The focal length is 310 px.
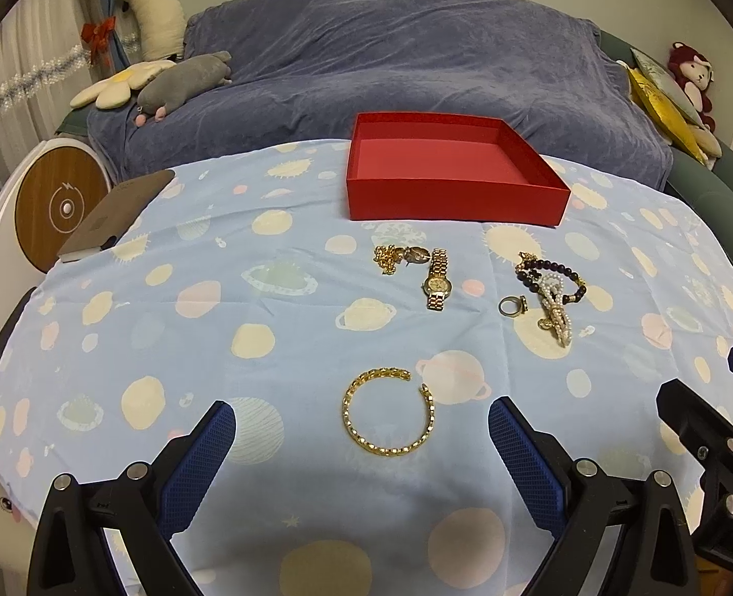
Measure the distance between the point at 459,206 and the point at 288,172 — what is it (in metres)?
0.240

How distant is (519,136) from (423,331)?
13.79 inches

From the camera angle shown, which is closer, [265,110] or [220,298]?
[220,298]

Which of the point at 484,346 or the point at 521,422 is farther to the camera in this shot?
the point at 484,346

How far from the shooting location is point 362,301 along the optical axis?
0.811ft

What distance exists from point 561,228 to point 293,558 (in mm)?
398

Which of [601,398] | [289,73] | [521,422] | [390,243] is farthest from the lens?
[289,73]

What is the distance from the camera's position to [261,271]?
27.5 centimetres

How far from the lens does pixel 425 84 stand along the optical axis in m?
0.772

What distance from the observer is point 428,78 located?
0.826 m

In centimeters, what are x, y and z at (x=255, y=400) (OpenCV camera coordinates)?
(-7.4, 6.8, 19.3)

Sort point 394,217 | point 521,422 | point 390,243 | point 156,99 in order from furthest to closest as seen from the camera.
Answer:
point 156,99
point 394,217
point 390,243
point 521,422

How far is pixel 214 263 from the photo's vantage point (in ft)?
0.941

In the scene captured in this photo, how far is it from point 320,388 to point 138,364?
164mm

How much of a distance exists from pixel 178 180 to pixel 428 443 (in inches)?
20.42

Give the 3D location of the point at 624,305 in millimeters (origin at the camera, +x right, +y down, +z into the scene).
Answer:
(258, 3, 235)

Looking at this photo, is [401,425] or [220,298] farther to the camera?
[220,298]

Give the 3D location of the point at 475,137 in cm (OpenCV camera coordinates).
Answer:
(18.1, -27.0, 45.4)

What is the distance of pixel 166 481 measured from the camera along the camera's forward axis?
5.7 centimetres

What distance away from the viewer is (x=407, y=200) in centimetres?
29.8

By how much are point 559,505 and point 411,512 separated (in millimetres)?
117

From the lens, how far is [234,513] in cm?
14.2

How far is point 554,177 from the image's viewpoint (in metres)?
0.299
